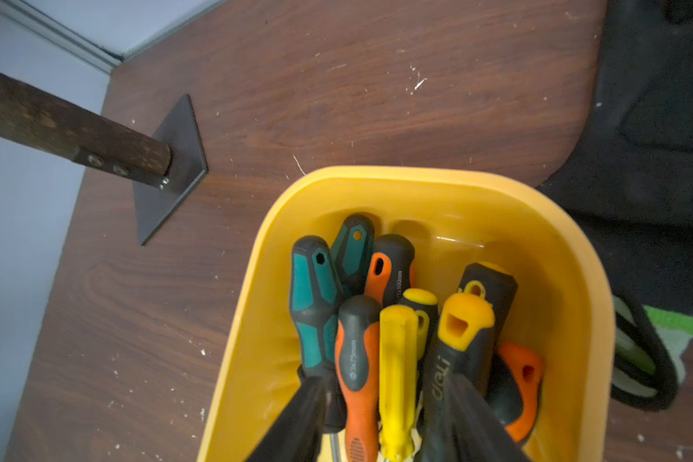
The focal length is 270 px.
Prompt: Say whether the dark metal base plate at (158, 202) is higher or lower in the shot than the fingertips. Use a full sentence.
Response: In the shot, the dark metal base plate at (158, 202) appears higher than the fingertips.

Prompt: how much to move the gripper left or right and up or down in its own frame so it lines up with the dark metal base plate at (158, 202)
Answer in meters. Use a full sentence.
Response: To center the dark metal base plate at (158, 202) on the tool axis, the gripper moves 0.293 meters to the left and 0.028 meters down.

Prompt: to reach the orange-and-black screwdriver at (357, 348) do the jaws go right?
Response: no

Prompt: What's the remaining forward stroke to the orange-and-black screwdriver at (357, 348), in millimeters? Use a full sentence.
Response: Along the gripper's pointing direction, the orange-and-black screwdriver at (357, 348) lies ahead of the fingertips by 31 millimeters.

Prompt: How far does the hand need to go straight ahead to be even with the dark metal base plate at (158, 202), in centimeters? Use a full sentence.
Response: Measured along the approach axis, the fingertips are short of the dark metal base plate at (158, 202) by 27.2 centimeters.

